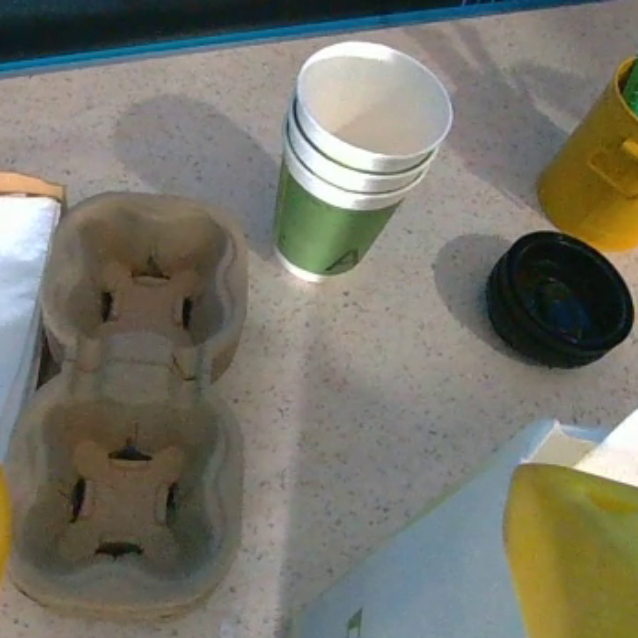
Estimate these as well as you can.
Question: Turning the photo 90 degrees so its left edge becomes the bottom, would the pulp cup carrier seen at (128, 423) be above or below the gripper?
Answer: Below.

Question: To have a horizontal scan of the image reach the pulp cup carrier seen at (128, 423) only after the black lid seen at (560, 297), should it begin at the right or left edge?
Answer: Right.

Question: If the image were rotated by four quarter turns, would the black lid seen at (560, 297) sit on the right or left?
Answer: Right.

